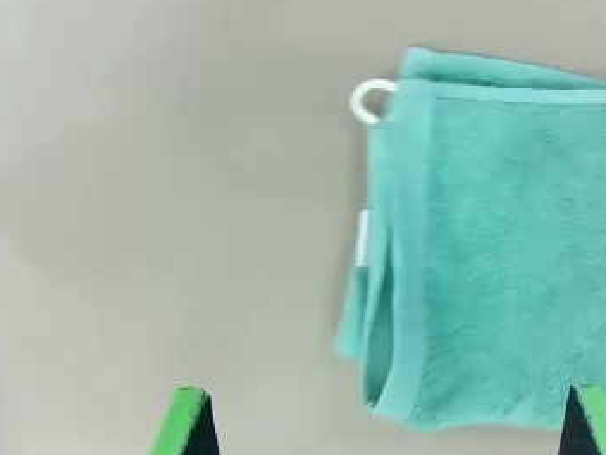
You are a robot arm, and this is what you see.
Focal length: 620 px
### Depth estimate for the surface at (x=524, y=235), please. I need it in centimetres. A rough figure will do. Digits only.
31

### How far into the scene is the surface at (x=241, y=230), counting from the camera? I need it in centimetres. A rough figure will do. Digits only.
38

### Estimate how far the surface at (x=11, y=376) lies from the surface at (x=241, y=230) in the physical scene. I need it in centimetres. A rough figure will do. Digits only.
23

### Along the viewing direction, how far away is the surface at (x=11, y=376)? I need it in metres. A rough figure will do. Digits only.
0.44

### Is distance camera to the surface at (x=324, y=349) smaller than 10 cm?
no

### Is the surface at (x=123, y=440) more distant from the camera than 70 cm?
no

